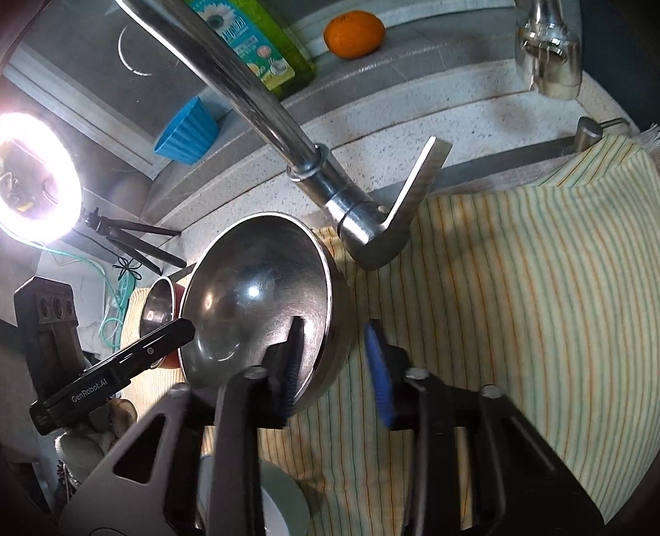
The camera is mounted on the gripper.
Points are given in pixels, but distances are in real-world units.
how far away is the point at x=457, y=378 from the point at x=389, y=331
=> about 5.8 cm
how far away is the point at x=140, y=138 from the point at x=260, y=175
=> about 31.7 cm
how far away is the point at x=342, y=194 from the point at x=427, y=240
=> about 6.9 cm
The point at x=342, y=194 is how far from the camera?
=> about 17.9 cm
Depth reading at the point at x=375, y=195?
=> about 25.2 cm
Report the depth value at the point at x=389, y=331.
=> about 16.7 cm
How far off is the point at x=427, y=240 from whoever took this picture?
=> about 17.2 cm
